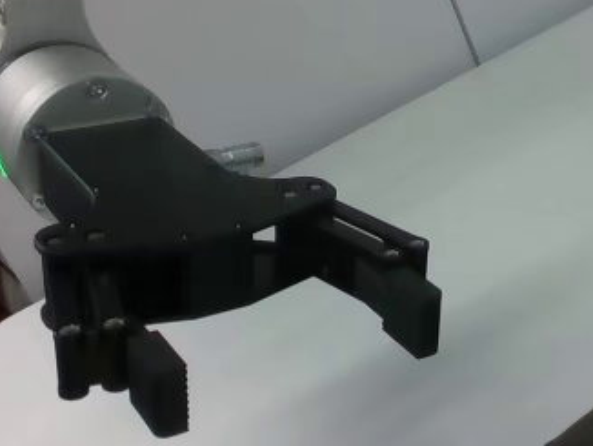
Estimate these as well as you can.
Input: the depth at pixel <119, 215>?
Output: 12.8 inches.
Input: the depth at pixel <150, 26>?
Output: 32.9 inches.
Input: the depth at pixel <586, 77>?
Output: 30.0 inches.
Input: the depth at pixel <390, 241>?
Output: 13.1 inches.
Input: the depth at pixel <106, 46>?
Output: 32.8 inches.
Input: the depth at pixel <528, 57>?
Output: 33.6 inches.
